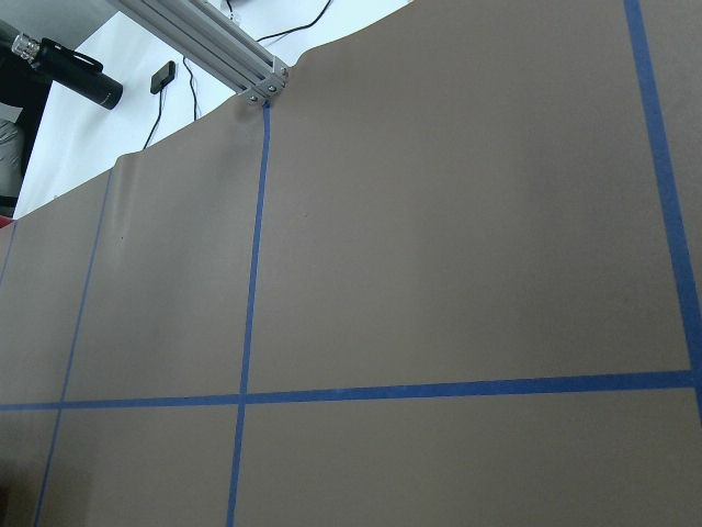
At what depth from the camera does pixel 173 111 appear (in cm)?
103.6

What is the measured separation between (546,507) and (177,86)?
1029mm

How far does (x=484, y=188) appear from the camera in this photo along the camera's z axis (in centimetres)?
41.7

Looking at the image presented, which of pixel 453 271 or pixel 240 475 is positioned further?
pixel 240 475

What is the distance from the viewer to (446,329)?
400mm

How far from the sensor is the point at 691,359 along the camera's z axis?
0.977ft

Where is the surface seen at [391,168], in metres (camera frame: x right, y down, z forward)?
(0.038, -0.090, 0.486)

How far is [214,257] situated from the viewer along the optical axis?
61.9 centimetres

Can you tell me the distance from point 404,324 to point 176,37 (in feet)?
1.308

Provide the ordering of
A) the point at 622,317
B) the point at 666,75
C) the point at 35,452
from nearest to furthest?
the point at 622,317 → the point at 666,75 → the point at 35,452

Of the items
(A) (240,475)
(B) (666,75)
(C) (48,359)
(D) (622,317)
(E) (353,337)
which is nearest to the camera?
(D) (622,317)

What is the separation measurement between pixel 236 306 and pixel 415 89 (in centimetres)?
30.0

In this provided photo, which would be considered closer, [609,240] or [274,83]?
[609,240]

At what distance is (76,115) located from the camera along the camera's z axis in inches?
54.43

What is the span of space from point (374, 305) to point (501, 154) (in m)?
0.168

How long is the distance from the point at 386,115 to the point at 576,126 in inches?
7.49

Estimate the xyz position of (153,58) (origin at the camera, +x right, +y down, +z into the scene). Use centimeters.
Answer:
(-46.4, -47.4, 118.1)

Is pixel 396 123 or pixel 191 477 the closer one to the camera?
pixel 396 123

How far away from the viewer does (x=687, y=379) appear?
0.296m

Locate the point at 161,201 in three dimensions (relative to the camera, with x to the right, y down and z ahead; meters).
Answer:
(-0.276, -0.088, 0.738)

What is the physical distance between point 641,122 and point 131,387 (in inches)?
24.63

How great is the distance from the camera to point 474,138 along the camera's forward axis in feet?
1.436

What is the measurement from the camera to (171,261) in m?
0.675
